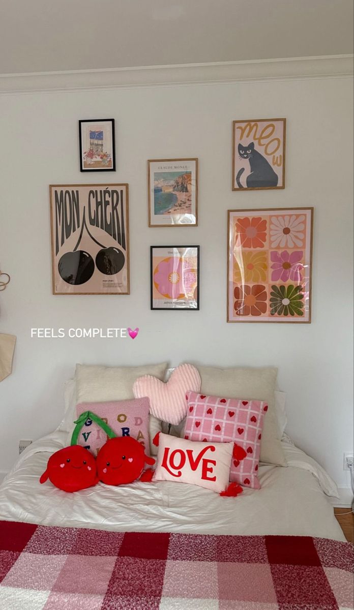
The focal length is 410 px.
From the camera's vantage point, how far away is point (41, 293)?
2445 millimetres

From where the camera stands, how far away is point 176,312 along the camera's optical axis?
93.8 inches

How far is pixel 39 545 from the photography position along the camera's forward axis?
1.38 meters

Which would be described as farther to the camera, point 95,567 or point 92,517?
point 92,517

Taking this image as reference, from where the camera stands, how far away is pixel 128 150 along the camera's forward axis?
92.1 inches

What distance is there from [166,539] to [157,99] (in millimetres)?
2146

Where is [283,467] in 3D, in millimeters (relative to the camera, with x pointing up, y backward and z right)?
(-782, -1972, 511)

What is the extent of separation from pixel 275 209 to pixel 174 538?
167cm

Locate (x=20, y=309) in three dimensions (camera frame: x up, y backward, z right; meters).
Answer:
(-0.03, -2.47, -0.94)

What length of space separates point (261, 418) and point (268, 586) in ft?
2.67

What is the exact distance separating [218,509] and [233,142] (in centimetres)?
182

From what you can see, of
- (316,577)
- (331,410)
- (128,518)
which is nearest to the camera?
(316,577)

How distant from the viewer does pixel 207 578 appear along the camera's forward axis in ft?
3.99

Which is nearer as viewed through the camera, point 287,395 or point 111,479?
point 111,479

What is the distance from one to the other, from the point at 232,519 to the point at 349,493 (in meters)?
1.14

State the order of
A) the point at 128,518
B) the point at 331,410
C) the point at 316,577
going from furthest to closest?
1. the point at 331,410
2. the point at 128,518
3. the point at 316,577

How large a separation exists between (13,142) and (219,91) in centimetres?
121

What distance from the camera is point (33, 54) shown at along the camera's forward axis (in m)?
2.11

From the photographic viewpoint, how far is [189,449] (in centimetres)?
184

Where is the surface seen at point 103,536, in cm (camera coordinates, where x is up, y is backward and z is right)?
(-80, -142, -25)

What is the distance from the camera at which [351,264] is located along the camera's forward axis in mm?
2254

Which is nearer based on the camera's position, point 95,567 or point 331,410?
point 95,567

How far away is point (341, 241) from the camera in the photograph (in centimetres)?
225
